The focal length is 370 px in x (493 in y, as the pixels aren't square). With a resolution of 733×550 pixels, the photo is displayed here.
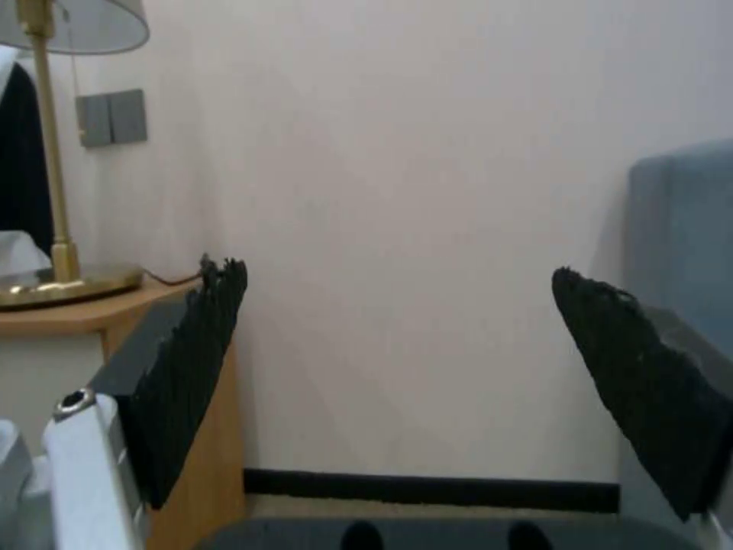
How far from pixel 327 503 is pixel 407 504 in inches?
7.53

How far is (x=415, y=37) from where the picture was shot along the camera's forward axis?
781mm

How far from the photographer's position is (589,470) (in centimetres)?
81.2

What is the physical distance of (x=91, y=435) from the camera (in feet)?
0.213

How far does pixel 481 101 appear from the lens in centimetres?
77.2

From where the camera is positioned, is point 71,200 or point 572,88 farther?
point 71,200

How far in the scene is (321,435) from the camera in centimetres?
89.1

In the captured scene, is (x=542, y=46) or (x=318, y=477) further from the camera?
(x=318, y=477)

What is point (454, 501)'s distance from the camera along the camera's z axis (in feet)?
2.807

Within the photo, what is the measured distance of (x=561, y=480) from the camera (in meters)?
0.823

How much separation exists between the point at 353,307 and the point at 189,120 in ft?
1.660

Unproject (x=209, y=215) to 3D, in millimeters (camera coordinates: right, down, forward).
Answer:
(-376, -109, 878)

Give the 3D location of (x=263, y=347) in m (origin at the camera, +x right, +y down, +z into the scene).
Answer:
(-0.250, 0.129, 0.890)

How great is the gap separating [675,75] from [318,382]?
87.5 centimetres

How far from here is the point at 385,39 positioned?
790 millimetres

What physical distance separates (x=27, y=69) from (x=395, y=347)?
3.294 feet

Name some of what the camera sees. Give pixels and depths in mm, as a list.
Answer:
- pale wall [397, 191]: 814 mm
